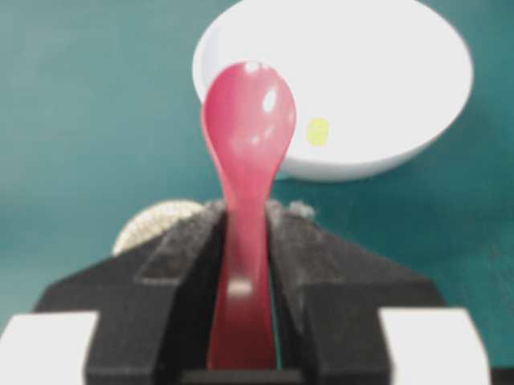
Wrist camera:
the block long side:
18 mm
width of the block:
12 mm
the bowl distance from viewpoint:
352 mm
estimated depth of the block:
313 mm
